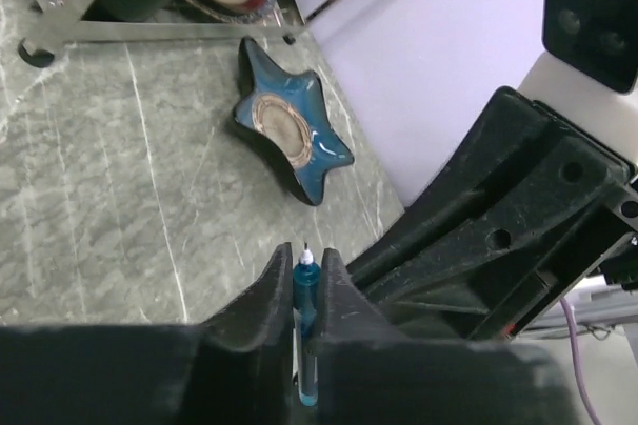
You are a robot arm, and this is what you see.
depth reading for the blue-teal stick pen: 5 inches
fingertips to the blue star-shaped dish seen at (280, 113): 17 inches
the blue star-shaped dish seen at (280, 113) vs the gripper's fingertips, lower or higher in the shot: higher
